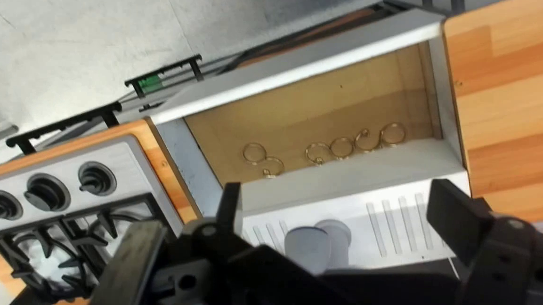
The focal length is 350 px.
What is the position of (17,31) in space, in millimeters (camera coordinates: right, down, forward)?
(-750, -357, 1050)

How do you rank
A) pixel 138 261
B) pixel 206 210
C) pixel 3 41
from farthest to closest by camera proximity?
pixel 3 41 > pixel 206 210 > pixel 138 261

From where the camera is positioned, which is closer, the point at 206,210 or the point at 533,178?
the point at 533,178

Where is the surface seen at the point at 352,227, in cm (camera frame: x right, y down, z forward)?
(10.2, 9.4, 42.9)

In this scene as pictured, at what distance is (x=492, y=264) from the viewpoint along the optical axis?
87 mm

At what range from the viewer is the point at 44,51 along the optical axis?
106.2 centimetres

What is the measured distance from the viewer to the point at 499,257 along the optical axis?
89mm

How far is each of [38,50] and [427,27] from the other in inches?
45.01

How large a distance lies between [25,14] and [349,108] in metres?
1.038

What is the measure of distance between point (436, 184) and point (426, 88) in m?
0.316

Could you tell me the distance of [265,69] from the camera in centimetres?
42.1

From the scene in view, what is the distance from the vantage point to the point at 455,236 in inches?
5.35

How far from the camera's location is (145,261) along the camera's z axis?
0.097 metres

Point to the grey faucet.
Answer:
(316,247)

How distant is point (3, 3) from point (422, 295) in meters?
1.314

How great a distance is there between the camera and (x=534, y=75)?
0.303m

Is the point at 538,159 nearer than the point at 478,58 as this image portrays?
No

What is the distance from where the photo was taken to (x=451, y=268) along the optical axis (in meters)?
0.428
